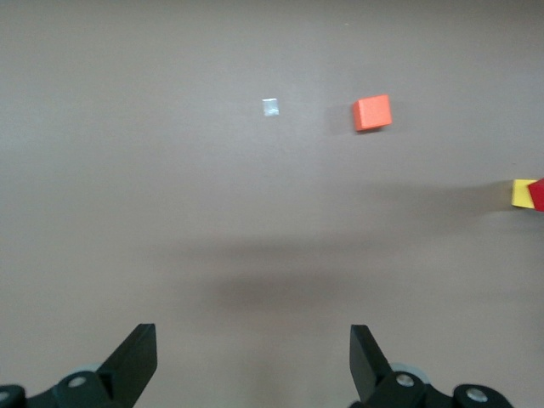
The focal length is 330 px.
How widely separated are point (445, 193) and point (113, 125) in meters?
0.63

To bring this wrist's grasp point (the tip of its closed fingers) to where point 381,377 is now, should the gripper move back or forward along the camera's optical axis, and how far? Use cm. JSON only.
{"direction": "back", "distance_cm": 5.1}

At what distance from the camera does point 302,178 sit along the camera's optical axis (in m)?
0.61

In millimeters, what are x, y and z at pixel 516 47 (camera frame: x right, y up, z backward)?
(431, 286, -583)

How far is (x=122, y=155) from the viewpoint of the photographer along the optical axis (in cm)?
60.5

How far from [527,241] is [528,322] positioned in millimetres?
165

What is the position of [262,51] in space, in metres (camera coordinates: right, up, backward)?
(-0.022, 0.277, -0.582)

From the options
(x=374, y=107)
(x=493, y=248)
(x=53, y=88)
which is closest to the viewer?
(x=374, y=107)

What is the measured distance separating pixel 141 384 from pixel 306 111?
0.54 meters

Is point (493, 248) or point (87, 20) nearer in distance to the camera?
point (87, 20)

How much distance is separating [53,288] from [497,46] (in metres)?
0.94

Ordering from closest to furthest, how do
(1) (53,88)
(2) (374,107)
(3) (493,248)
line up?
(2) (374,107)
(1) (53,88)
(3) (493,248)

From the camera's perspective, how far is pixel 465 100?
0.59 metres

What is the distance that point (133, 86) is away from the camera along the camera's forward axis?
1.932 feet

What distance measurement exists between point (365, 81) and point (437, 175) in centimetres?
21.9

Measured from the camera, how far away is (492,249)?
63.1cm

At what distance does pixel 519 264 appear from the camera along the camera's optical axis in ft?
2.08

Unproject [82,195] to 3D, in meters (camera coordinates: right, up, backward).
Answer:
(-0.362, 0.022, -0.615)

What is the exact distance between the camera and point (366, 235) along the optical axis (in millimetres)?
626

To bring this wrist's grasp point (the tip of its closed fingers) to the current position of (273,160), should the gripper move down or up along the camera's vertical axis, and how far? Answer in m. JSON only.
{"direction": "up", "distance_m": 0.150}

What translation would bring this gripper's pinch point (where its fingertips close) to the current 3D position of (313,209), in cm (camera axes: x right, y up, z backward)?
(8.3, 5.9, -45.6)

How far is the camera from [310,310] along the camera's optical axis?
2.118ft

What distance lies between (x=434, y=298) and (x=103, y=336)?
2.169 ft

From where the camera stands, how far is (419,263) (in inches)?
24.97

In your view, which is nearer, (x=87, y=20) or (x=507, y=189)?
(x=87, y=20)

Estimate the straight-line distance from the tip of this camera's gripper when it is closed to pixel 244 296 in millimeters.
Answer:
492
